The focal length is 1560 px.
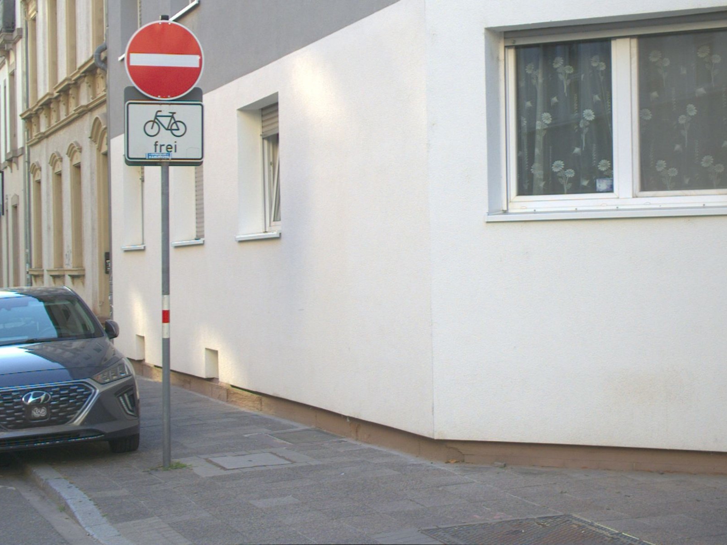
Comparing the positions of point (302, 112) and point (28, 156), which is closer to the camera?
point (302, 112)

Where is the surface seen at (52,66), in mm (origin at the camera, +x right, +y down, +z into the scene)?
(-6380, -4199, 31874)

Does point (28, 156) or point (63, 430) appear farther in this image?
point (28, 156)

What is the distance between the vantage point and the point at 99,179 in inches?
1042

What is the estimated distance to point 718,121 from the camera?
10.6 metres

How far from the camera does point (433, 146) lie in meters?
11.1

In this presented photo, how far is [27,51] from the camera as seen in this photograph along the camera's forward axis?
34.6m

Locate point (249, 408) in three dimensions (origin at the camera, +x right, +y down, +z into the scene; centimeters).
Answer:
(-123, 145, 1670)

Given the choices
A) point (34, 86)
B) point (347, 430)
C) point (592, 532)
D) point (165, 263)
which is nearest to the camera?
point (592, 532)

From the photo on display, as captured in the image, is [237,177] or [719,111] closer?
[719,111]

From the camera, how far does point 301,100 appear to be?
1439 cm

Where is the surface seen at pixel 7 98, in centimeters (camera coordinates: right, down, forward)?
(-940, -457, 4100)

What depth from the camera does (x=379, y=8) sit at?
1221 centimetres

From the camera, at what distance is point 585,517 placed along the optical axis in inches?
365

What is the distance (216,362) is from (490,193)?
24.7ft

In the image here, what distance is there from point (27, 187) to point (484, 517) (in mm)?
27816

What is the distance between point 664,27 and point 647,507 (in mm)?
3266

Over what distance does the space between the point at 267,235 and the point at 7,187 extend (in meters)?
23.9

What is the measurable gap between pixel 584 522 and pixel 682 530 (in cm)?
60

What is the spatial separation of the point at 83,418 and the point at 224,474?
137 centimetres

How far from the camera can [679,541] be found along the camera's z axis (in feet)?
28.4

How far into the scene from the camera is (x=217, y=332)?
699 inches

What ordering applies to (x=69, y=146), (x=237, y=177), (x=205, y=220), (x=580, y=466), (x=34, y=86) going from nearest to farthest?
1. (x=580, y=466)
2. (x=237, y=177)
3. (x=205, y=220)
4. (x=69, y=146)
5. (x=34, y=86)
